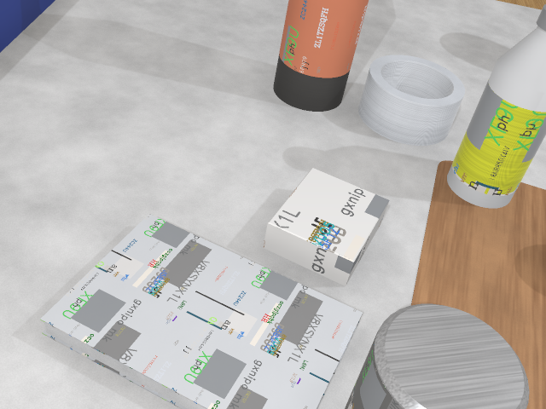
- farther one between the book @ (203, 324) and pixel (499, 160): Pixel (499, 160)
- farther one between pixel (98, 80) and the box @ (326, 225): Pixel (98, 80)
- farther one between pixel (411, 362) and pixel (315, 365): Pixel (315, 365)
- farther one between pixel (366, 342) and pixel (337, 101): Pixel (337, 101)
- depth of pixel (77, 325): 38.9 cm
- distance the book @ (203, 324) to the box @ (326, 225): 12.8 cm
